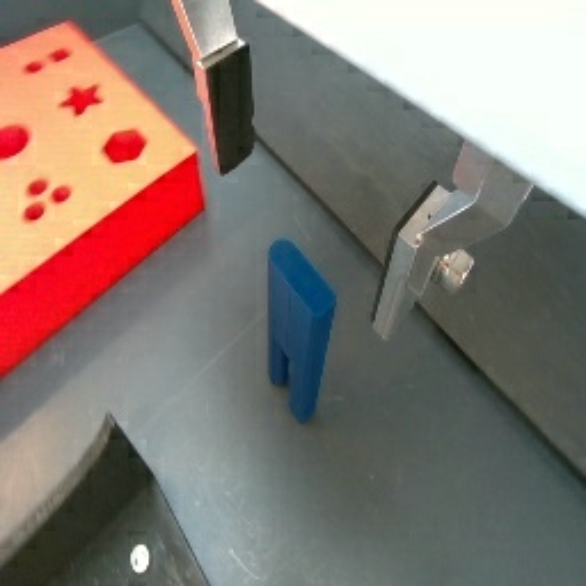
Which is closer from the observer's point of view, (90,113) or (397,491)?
(397,491)

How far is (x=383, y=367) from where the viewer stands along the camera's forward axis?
0.264m

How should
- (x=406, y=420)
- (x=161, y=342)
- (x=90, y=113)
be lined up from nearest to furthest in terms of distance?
(x=406, y=420)
(x=161, y=342)
(x=90, y=113)

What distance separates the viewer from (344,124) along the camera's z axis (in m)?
0.315

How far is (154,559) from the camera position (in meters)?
0.198

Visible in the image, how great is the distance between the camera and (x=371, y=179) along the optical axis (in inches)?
11.87

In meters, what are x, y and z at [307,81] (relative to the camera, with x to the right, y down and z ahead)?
(0.020, -0.150, 0.335)

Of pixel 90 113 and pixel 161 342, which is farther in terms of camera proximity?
pixel 90 113

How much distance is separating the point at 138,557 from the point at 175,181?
0.200 m

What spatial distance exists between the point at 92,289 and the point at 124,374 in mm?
61

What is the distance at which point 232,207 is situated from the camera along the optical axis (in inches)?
13.08

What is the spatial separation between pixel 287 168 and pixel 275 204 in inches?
1.42

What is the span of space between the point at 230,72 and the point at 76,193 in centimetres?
18.7

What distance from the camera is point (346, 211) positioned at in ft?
1.030

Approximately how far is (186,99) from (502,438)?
1.286 feet

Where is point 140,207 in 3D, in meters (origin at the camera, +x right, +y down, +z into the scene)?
(-0.112, -0.050, 0.274)

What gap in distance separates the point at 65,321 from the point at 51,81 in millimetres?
181

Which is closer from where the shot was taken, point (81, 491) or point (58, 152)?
point (81, 491)

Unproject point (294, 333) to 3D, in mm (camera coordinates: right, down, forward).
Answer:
(4, 16, 186)

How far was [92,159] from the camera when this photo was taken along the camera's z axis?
11.06 inches

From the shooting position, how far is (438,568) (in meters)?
0.207

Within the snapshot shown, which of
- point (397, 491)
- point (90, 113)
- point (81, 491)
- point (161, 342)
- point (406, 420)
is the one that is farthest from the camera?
point (90, 113)

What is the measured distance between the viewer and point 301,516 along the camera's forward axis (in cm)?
21.7
